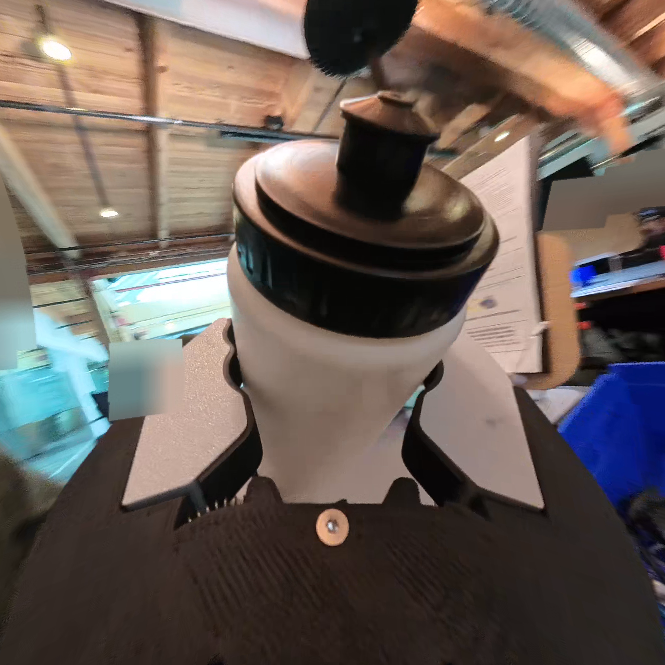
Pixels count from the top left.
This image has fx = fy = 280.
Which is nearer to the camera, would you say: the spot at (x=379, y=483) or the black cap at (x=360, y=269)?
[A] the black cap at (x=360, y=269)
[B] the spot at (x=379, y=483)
[A]
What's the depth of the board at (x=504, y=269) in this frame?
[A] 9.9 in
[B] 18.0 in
[B]
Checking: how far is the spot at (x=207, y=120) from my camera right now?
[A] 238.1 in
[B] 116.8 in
[B]
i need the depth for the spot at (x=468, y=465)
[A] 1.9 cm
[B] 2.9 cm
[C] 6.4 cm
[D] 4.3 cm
[C]
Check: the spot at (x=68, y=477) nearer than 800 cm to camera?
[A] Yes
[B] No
[A]
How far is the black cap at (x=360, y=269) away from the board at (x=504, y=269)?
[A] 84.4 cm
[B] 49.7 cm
[B]
